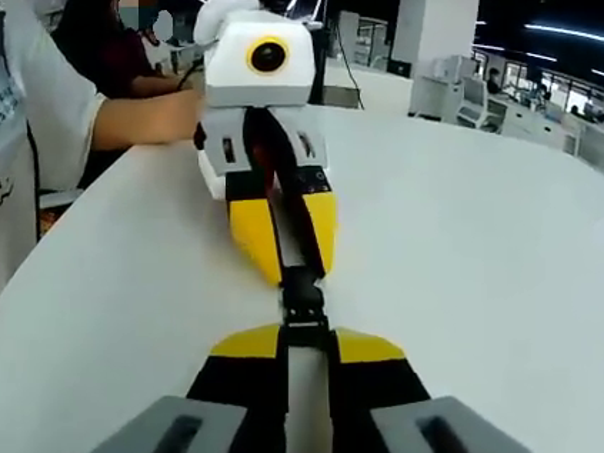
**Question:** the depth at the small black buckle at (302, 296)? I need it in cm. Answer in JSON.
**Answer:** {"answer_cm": 14.6}

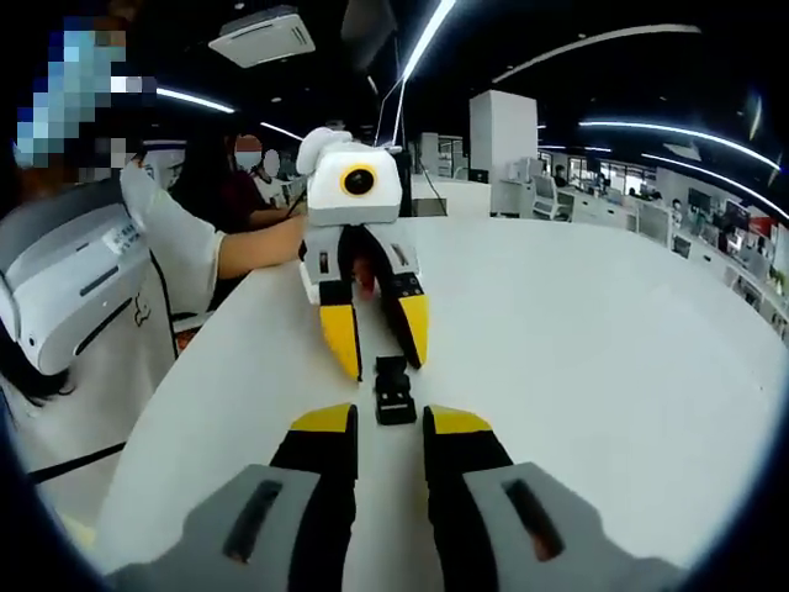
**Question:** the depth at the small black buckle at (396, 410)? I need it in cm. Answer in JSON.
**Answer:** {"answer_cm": 13.1}

